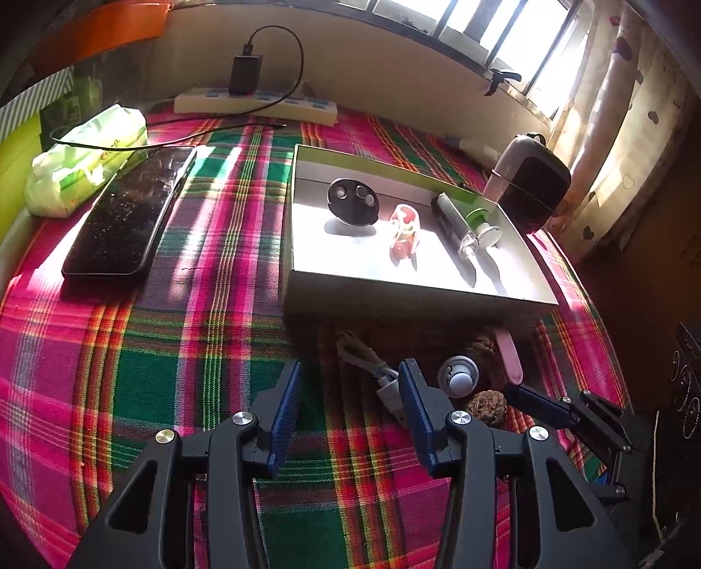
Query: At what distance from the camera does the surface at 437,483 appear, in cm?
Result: 11.8
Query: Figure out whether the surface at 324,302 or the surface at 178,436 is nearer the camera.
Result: surface at 178,436
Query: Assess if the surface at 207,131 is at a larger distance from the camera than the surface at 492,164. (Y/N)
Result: N
